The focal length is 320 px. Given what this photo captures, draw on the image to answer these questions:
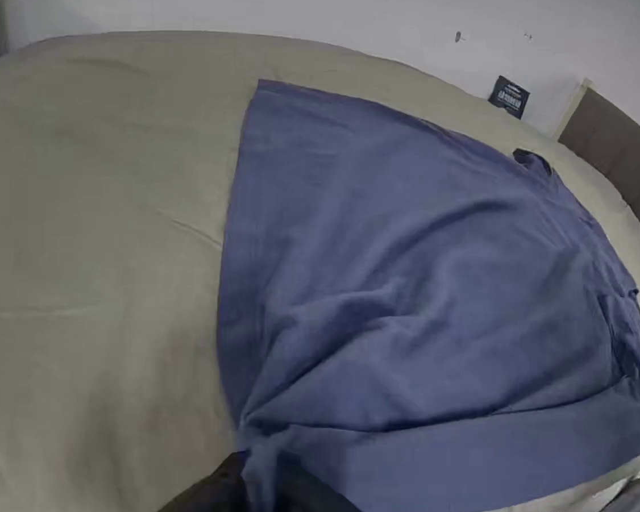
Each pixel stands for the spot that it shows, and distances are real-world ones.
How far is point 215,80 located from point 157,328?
1.258 feet

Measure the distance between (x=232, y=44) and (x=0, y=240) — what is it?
2.270 ft

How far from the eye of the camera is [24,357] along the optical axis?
0.378 feet

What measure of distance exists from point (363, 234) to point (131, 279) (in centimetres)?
15.1

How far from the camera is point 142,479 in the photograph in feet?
0.348

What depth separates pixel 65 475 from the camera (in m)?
0.092

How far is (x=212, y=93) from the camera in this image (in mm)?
363

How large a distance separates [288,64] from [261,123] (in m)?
0.325

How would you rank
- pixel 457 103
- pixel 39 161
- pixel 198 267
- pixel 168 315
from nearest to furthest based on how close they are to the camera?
1. pixel 168 315
2. pixel 198 267
3. pixel 39 161
4. pixel 457 103

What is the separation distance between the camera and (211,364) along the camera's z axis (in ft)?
0.495

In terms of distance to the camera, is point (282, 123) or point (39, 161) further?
point (282, 123)

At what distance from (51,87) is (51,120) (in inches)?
6.63

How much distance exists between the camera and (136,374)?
135 mm

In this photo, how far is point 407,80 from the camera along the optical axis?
73.5 cm

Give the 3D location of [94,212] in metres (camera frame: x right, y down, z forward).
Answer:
(-0.153, -0.037, 0.187)

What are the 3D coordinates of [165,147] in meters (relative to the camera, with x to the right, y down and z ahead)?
(-0.131, -0.102, 0.255)

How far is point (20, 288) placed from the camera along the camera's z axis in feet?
0.443

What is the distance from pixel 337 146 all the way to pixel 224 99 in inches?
6.23

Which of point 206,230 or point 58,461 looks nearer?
point 58,461

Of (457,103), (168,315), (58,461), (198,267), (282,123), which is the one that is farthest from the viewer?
(457,103)

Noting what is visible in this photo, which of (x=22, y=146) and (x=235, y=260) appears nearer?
(x=235, y=260)

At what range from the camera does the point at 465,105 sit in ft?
2.470

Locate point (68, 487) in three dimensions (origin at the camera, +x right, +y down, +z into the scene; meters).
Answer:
(-0.116, 0.104, 0.089)
